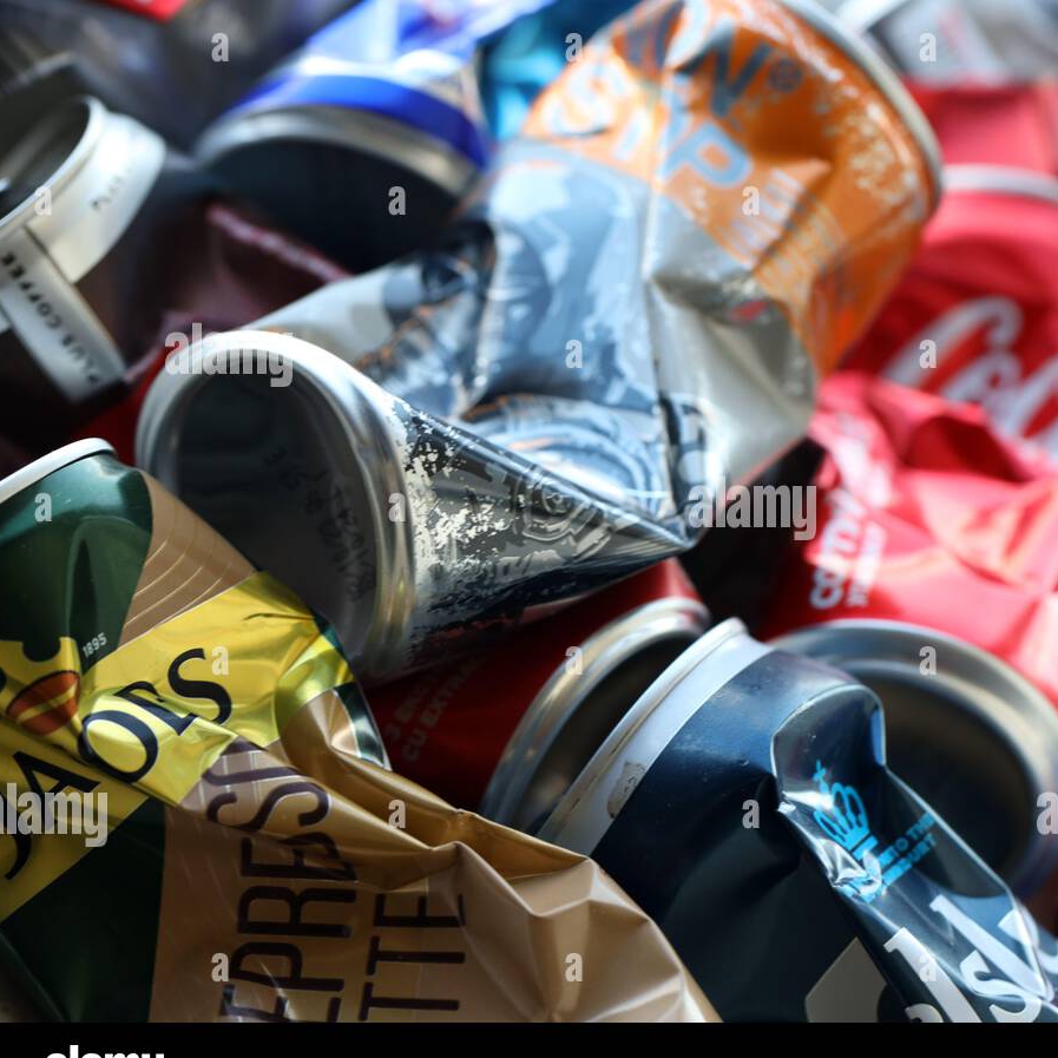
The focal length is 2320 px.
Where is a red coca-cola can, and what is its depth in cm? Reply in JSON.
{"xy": [951, 603], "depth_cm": 38.1}
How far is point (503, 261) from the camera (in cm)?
37.6
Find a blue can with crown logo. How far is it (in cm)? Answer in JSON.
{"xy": [805, 855], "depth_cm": 33.3}
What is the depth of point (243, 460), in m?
0.352
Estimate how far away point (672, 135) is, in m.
0.385
